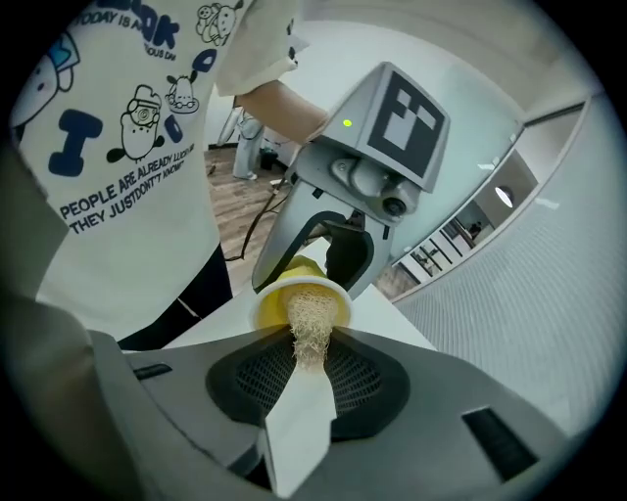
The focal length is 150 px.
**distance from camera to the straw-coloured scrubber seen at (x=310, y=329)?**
7.0 cm

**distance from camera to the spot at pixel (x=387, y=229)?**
13.6 cm

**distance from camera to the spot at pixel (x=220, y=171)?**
161.1 cm

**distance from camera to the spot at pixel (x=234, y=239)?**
116.8 cm

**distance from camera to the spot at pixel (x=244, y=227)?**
127.8 cm

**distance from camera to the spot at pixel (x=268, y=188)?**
177.6 cm

